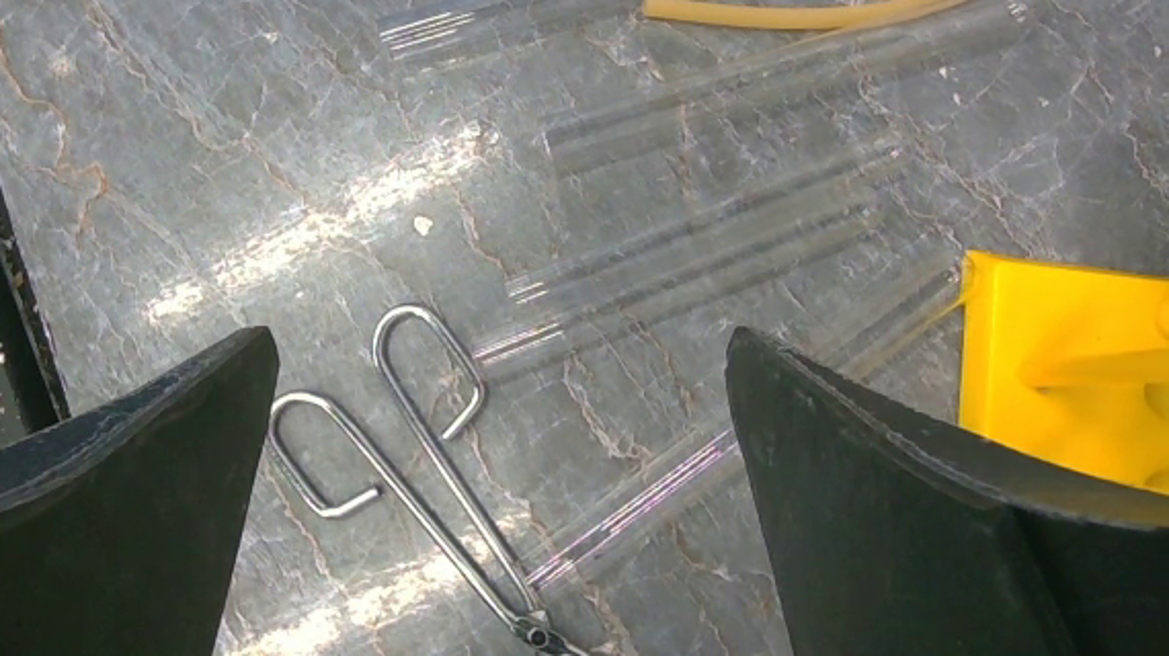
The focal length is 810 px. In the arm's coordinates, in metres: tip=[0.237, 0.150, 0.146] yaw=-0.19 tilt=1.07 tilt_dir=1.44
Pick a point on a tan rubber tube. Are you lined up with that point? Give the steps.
Tan rubber tube: pixel (683, 11)
Going straight down, the gripper lands at: (538, 380)
Gap right in the image ~ 0.056 m
Gap up in the image ~ 0.133 m
Image right, in the arm's axes = (cos(yaw), sin(yaw)) = (cos(-0.19), sin(-0.19)) = (0.982, -0.189)
Image up, in the arm's axes = (-sin(yaw), cos(yaw)) = (0.189, 0.982)
Move = gap right * image right + gap up * image up = 0.056 * (0.982, -0.189) + 0.133 * (0.189, 0.982) = (0.080, 0.120) m
Goal = tip + move = (0.237, 0.150) + (0.080, 0.120) = (0.317, 0.270) m
Length of the move = sqrt(0.080**2 + 0.120**2) = 0.144 m
Lined up (within 0.02 m)? 0.144 >= 0.02, so no
